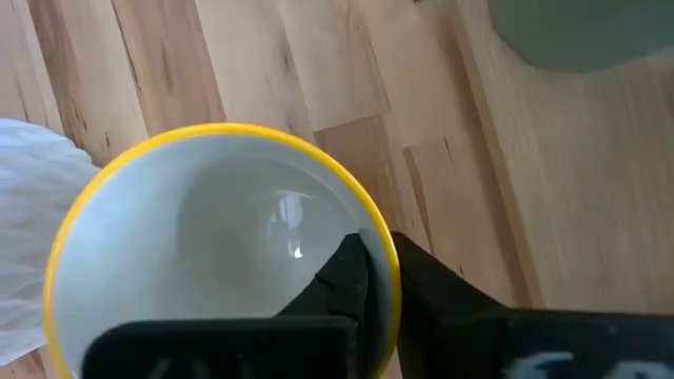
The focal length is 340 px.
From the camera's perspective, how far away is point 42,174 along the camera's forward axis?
14.0 centimetres

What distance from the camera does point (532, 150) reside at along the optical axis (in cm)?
14.2

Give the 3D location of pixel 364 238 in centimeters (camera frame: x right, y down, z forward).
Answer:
(0.6, 1.3, 9.2)

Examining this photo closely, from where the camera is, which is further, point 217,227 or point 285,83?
point 285,83

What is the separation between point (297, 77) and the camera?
0.19 meters

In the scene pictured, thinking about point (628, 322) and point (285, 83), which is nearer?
point (628, 322)

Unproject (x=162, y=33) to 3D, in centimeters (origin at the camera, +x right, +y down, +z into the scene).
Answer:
(-9.9, -8.6, 18.5)

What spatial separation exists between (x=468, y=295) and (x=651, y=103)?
0.461 ft

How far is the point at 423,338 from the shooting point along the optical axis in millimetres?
65

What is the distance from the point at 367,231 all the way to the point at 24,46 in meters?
0.22

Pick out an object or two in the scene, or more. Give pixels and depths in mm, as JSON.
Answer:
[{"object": "yellow-rimmed mug", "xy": [216, 247], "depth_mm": 128}]

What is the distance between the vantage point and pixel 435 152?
0.19m

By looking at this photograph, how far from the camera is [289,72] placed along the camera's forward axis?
18.5cm

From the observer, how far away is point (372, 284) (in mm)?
90

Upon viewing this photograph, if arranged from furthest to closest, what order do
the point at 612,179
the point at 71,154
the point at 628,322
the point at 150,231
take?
the point at 71,154, the point at 612,179, the point at 150,231, the point at 628,322

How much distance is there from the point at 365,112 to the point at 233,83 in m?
0.07

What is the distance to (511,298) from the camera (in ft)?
0.61

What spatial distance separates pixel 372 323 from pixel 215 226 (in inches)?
2.82
